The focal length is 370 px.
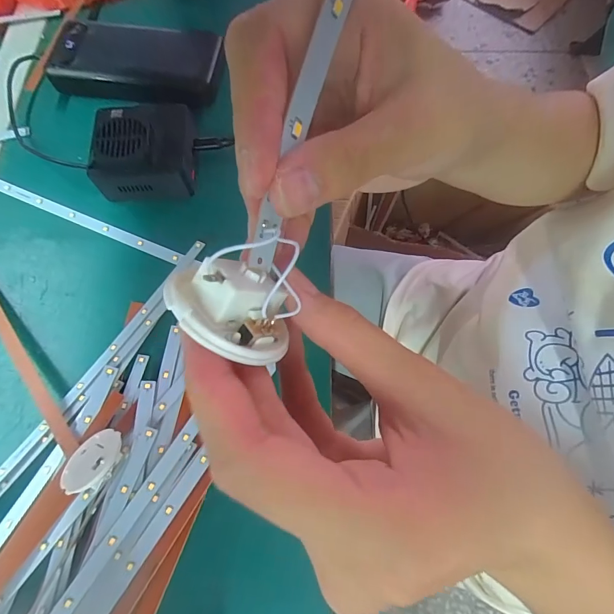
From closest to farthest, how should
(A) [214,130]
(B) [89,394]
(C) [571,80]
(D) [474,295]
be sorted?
(B) [89,394] < (A) [214,130] < (D) [474,295] < (C) [571,80]

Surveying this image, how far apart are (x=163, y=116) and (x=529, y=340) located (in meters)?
0.354

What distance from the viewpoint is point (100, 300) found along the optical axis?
11.51 inches

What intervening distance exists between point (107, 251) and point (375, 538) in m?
0.301

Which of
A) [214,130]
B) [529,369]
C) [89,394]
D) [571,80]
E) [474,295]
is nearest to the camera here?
[89,394]

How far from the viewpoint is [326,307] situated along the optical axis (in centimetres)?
11.3

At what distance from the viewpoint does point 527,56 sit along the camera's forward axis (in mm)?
1348

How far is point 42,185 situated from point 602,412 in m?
0.448

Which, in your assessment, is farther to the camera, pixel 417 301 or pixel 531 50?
pixel 531 50

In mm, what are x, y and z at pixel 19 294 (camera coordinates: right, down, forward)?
(-224, -10, 290)

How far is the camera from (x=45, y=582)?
210 millimetres

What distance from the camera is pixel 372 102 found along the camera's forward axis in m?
0.121

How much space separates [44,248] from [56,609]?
0.247m

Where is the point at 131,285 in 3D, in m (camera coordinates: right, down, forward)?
(-0.140, -0.017, 0.297)

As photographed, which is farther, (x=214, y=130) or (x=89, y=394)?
(x=214, y=130)

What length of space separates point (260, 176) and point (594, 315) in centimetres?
23.4

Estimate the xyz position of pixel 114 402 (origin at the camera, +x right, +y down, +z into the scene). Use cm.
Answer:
(-13.3, 6.6, 25.7)

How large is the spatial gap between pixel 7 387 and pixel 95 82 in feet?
0.892

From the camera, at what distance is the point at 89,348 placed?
11.03 inches

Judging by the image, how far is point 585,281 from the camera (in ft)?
0.776

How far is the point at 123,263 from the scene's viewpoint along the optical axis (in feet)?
0.987

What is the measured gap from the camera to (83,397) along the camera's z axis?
25.8 cm

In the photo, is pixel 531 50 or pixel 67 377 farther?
pixel 531 50
